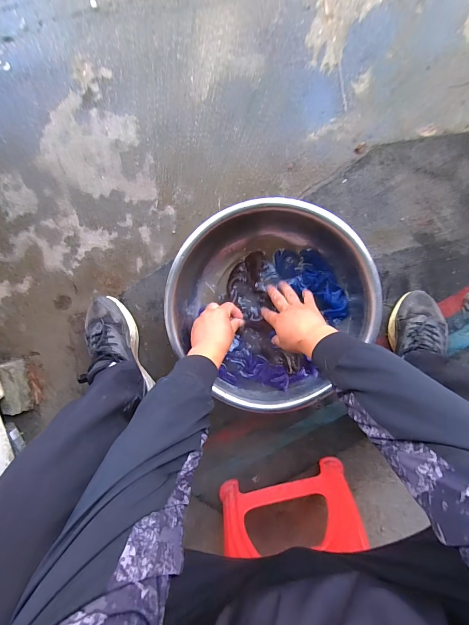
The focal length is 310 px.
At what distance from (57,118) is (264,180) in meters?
0.477

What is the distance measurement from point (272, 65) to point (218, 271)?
44.8 centimetres

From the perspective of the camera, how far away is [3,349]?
763 mm

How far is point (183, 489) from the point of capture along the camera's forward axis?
312 mm

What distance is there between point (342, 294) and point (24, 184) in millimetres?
752

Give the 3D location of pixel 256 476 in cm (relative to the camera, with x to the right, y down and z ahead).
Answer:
(5.5, 41.0, 76.3)

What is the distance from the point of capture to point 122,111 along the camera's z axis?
2.184ft

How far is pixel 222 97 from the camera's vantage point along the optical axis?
2.146 ft

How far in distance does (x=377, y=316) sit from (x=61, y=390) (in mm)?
763

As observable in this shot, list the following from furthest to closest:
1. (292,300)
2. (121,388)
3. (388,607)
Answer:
1. (292,300)
2. (121,388)
3. (388,607)

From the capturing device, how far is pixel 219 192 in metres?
0.682

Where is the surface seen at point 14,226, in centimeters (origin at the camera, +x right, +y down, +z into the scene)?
(-50.6, -19.8, 70.1)

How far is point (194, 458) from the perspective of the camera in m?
0.364

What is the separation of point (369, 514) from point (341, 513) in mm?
202

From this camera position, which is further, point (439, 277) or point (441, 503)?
point (439, 277)

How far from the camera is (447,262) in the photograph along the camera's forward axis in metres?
0.690

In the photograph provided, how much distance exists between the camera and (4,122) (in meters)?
0.671

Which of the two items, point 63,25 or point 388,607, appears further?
point 63,25

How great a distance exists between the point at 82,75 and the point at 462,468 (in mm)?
917

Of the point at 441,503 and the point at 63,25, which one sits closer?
the point at 441,503

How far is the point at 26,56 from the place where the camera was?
658 mm

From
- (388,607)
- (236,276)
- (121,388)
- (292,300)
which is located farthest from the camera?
(236,276)

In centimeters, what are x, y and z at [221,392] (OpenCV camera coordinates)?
(-2.6, 16.5, 62.6)
